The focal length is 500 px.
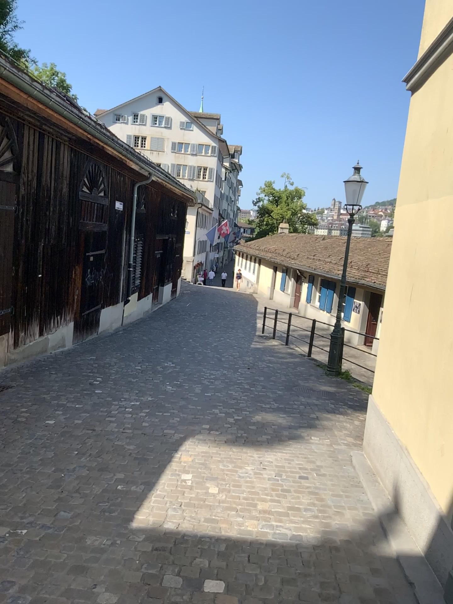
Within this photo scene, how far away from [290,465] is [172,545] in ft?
5.58

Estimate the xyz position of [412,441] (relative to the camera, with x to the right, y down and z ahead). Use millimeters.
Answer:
(1243, 945, 3385)

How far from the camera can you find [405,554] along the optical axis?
295 centimetres

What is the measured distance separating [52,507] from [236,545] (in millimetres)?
1244

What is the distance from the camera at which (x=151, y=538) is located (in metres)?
2.98

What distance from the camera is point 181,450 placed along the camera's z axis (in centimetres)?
455

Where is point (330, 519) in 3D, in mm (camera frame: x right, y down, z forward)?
(698, 1487, 3430)

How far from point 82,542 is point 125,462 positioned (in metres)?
1.33

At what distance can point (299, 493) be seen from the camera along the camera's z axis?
3824 mm

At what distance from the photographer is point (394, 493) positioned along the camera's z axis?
361 cm

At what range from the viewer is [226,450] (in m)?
4.61

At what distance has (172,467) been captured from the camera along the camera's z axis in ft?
13.6

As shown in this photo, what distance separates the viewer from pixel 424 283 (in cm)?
351

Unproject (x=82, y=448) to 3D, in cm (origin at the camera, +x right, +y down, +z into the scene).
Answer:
(-128, 130, 445)

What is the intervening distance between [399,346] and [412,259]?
0.69 meters

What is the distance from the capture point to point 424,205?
3.85m
